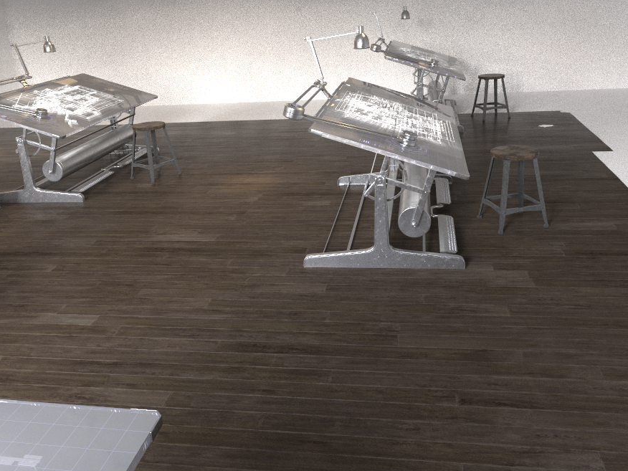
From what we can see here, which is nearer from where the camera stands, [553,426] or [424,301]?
[553,426]

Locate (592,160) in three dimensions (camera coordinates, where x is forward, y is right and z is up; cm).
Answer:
(580, 254, 69)

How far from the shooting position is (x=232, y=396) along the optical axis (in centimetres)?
276

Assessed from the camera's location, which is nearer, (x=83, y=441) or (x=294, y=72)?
(x=83, y=441)

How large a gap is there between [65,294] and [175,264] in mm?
690

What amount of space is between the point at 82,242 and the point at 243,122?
167 inches

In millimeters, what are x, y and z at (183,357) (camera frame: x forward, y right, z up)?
(3084, -627, -585)

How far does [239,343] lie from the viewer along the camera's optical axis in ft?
10.4

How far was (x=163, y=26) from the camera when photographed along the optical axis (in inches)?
390

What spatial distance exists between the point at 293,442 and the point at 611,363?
1.44m

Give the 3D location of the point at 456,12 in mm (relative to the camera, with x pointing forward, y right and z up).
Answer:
(9154, 2082, 3261)

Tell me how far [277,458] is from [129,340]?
1217mm

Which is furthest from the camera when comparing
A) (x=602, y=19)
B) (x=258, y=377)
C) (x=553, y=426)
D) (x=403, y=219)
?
(x=602, y=19)

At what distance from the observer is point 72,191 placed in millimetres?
5627

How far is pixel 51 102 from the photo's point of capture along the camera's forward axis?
19.3 feet

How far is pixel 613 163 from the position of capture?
5.66m

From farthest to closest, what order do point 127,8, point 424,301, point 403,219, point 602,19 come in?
point 127,8, point 602,19, point 403,219, point 424,301

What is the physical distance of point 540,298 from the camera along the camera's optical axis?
3.42 m

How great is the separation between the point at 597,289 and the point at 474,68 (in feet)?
21.7

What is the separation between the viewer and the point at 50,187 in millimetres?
6069

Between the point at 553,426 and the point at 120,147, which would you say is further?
the point at 120,147

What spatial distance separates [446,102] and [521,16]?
1.86 metres

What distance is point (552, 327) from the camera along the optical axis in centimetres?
313
